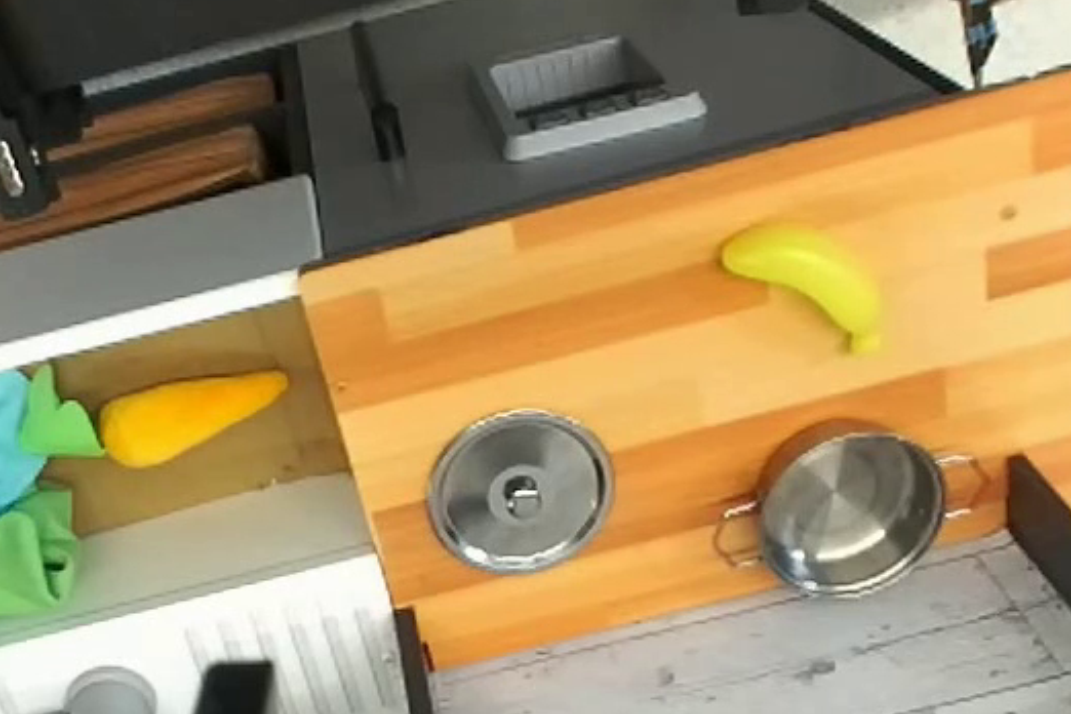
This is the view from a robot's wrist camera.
Left or right: which way does the pot at pixel (852, 507) travel to reach the round metal lid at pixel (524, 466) in this shot? Left
In terms of the image's left and right, which way does the banana go to reach the round metal lid? Left
Is the round metal lid down or up from the banana as it appears in the image? Down
